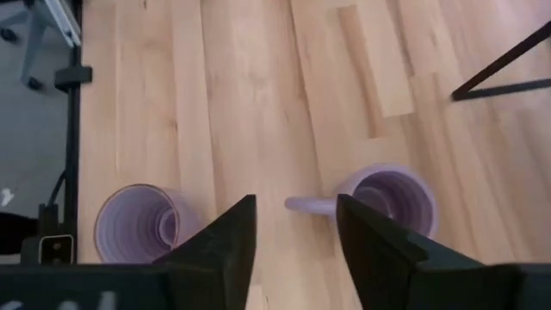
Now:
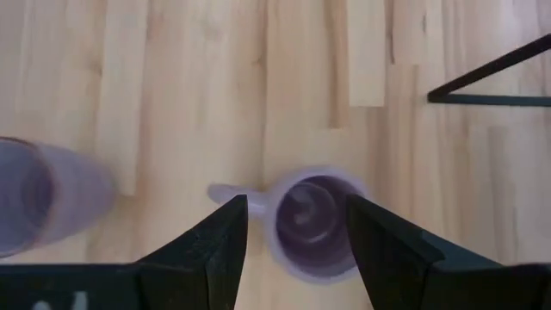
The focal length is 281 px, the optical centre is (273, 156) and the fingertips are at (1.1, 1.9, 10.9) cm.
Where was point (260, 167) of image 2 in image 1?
[318, 178]
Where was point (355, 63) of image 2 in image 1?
[380, 81]
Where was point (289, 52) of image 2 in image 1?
[323, 84]
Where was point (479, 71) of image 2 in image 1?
[491, 66]
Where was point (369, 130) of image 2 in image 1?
[406, 134]
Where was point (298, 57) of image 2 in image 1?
[331, 86]
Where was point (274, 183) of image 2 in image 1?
[334, 189]
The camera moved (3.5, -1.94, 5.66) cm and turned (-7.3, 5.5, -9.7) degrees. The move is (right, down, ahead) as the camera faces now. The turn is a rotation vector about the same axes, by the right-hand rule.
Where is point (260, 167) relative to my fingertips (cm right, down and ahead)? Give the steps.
Match in image 1: (318, 178)
Lens distortion: small
Corrected for the turn = (318, 178) rotated by (7.3, -5.5, 9.7) degrees = (289, 147)
Shift in x = 289 − 260 = 29 px
Pixels from centre = 289 − 273 = 16 px
Depth = (focal length × move right − pixels from centre × move ahead) ÷ shift = (281 × 3.5 − 16 × 5.66) ÷ 29 = (983.5 − 90.56) ÷ 29 = 892.94 ÷ 29 = 30.8 cm
Right of the camera = (x − centre x) × depth ÷ focal length = (260 − 273) × 30.8 ÷ 281 = -1.4 cm
Down from the camera = (y − centre y) × depth ÷ focal length = (167 − 156) × 30.8 ÷ 281 = 1.2 cm
From the fingertips = (right, down, depth) − fingertips = (-1.4, 1.2, 30.8) − (1.1, 1.9, 10.9) = (-2.5, -0.7, 19.9) cm
If I closed now, would that point be between the fingertips? no
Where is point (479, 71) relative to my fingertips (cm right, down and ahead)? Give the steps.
Match in image 1: (491, 66)
Lens distortion: small
Corrected for the turn = (491, 66) rotated by (7.3, -5.5, 9.7) degrees = (473, 68)
Shift in x = 473 − 479 = -6 px, too small to triangulate
Depth ≈ 23.9 cm
Right of the camera ≈ 17.9 cm
Down from the camera ≈ -7.4 cm
From the fingertips = (right, down, depth) − fingertips = (17.9, -7.4, 23.9) − (1.1, 1.9, 10.9) = (16.8, -9.3, 13.0) cm
If I closed now, would that point be between the fingertips? no
